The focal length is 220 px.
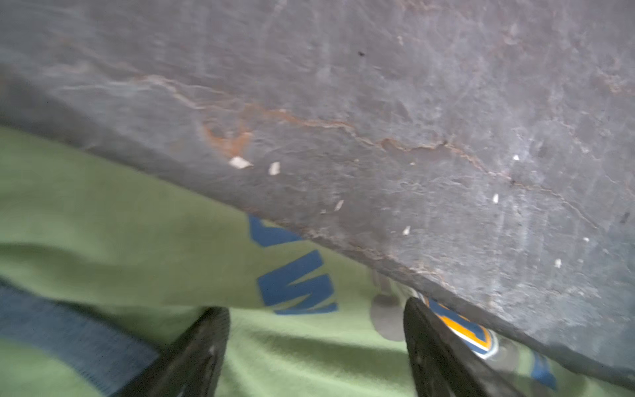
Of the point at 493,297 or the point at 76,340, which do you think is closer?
the point at 76,340

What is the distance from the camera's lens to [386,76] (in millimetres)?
102

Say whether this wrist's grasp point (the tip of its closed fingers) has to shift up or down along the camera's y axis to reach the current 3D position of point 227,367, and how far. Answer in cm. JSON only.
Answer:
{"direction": "down", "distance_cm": 2.0}

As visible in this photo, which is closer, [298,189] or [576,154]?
[298,189]

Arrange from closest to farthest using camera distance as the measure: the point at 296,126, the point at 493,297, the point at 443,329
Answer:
1. the point at 443,329
2. the point at 296,126
3. the point at 493,297

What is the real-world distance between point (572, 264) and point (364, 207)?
15.9 cm

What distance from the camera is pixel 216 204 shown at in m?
0.091

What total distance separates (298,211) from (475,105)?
0.105 metres

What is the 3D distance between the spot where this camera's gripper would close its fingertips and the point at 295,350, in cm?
2.0

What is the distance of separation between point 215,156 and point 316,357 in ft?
0.312

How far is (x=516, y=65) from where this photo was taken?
0.387 feet

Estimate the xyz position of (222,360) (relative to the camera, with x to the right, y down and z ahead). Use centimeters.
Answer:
(-3.8, 6.4, 8.9)

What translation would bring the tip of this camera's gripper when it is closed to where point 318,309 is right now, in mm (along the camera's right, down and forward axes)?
(2, -1, 6)

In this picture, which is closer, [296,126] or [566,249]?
[296,126]

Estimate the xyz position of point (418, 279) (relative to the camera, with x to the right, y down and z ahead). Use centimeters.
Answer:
(5.6, 4.5, 12.1)

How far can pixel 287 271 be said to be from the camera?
9.8 cm

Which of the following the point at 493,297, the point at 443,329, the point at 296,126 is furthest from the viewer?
the point at 493,297

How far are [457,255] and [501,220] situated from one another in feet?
0.110

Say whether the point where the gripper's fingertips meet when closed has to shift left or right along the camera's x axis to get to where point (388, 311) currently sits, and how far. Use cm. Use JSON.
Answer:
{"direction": "right", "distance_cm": 3.6}

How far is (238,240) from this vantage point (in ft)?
0.305

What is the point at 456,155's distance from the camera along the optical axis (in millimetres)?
117

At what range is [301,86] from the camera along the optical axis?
0.094m

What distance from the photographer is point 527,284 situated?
0.463 ft

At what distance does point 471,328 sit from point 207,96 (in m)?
0.179

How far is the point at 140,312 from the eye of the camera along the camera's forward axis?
0.279 feet

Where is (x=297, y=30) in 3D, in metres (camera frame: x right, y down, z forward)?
(-0.008, -0.062, 0.091)

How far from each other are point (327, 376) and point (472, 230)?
10.5 cm
